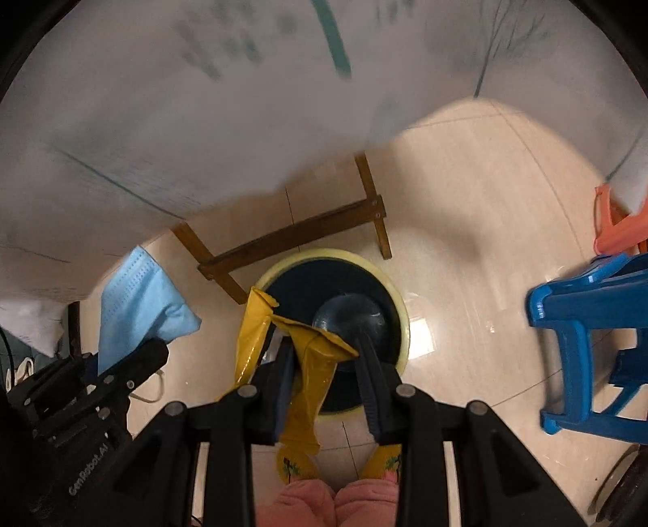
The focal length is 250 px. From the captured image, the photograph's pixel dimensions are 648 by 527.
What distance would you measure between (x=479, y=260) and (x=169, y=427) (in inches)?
23.87

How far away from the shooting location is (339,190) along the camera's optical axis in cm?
61.9

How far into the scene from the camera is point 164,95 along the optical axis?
0.053 metres

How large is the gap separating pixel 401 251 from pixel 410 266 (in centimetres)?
4.1

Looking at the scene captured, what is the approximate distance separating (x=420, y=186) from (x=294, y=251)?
0.363 m

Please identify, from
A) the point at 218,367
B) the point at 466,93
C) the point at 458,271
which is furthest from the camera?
the point at 218,367

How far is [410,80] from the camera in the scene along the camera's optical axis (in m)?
0.076

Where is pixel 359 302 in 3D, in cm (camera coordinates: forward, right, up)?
(53.1, 7.3, -4.9)

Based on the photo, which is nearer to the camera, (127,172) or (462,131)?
(127,172)

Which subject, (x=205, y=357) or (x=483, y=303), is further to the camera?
(x=205, y=357)

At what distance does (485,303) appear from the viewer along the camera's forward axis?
1.566ft

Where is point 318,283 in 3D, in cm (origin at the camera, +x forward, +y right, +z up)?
(44.9, -1.1, -0.7)

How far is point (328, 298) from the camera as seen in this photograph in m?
0.530

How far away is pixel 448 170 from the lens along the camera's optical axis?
547 millimetres

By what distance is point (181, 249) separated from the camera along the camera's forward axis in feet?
2.404

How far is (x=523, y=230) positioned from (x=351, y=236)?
1.486 ft

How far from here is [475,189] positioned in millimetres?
521

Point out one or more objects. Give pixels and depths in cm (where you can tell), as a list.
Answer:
- glossy beige tiled floor (466, 195): 52.6 cm
- bin (397, 300): 29.6 cm
- mask (138, 299)
- blue plastic stool (587, 340)
- yellow wrapper (308, 365): 11.2 cm
